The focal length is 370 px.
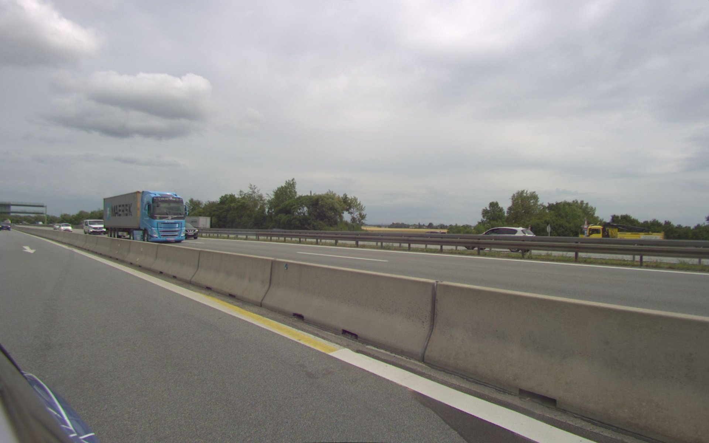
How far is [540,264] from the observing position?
1343 cm

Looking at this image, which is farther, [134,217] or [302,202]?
[302,202]

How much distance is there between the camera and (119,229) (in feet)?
111

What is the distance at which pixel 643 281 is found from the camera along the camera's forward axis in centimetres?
963

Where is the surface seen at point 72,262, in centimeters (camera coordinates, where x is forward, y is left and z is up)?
(1445, 1083, -161)

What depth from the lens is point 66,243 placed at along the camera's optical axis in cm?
2675

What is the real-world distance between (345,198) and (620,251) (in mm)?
63521

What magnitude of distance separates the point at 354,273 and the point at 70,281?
24.9 ft

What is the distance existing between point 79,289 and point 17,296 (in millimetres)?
1039

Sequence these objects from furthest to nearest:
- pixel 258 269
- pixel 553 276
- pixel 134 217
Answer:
1. pixel 134 217
2. pixel 553 276
3. pixel 258 269

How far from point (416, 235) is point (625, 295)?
1214 cm

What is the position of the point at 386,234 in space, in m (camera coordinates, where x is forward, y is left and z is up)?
(20.98, -2.14, -0.81)

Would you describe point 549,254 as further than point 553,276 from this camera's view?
Yes

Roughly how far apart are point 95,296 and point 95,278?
324 cm

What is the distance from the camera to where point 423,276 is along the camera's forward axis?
34.5ft

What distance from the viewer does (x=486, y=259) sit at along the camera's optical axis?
15.4 m

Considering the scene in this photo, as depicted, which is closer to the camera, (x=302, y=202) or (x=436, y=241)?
(x=436, y=241)

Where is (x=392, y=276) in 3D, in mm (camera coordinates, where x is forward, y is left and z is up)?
(10332, -1227, -1542)

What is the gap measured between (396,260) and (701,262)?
35.6 feet

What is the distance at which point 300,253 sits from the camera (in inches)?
729

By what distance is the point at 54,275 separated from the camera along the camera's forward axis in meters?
10.6

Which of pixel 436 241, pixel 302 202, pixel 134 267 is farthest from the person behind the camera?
pixel 302 202

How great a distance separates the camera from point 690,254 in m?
11.8
